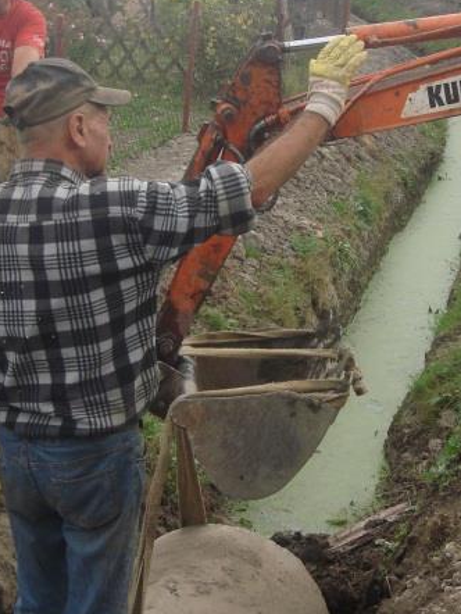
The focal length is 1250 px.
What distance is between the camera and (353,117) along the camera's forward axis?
4906 millimetres

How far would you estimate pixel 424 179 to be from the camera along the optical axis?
16.1 metres

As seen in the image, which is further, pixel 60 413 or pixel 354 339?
pixel 354 339

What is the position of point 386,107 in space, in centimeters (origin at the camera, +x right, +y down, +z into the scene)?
(62, -79, 492)

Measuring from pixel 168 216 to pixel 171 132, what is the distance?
10434mm

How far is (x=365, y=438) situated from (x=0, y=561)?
150 inches

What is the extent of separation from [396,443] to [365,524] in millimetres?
1408

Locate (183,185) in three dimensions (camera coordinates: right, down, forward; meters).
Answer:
(-0.12, -0.30, 3.12)

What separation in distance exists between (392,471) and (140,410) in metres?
4.48

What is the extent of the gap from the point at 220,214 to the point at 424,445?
466 centimetres

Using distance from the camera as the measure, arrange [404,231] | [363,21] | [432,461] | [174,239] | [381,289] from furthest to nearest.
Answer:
[363,21], [404,231], [381,289], [432,461], [174,239]

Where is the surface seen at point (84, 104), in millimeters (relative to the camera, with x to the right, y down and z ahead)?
(-374, -516, 3187)

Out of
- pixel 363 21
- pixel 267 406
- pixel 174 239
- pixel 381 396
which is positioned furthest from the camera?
pixel 363 21

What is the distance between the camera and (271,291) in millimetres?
9189

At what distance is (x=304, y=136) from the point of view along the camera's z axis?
3.47 metres

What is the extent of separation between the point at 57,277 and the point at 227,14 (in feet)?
45.8

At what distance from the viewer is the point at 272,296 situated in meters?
9.10

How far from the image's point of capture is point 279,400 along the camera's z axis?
4.31 metres

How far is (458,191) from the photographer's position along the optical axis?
16.0m

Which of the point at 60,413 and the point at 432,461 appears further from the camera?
the point at 432,461

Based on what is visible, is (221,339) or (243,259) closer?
(221,339)

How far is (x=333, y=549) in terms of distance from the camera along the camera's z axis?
6231 mm

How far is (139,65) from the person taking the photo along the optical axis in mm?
16092
